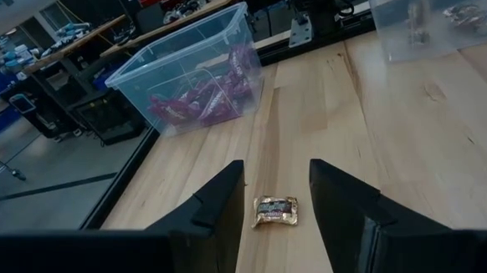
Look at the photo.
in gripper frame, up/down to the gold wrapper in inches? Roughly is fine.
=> down 5 inches
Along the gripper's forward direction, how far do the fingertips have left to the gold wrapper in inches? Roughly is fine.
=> 5 inches
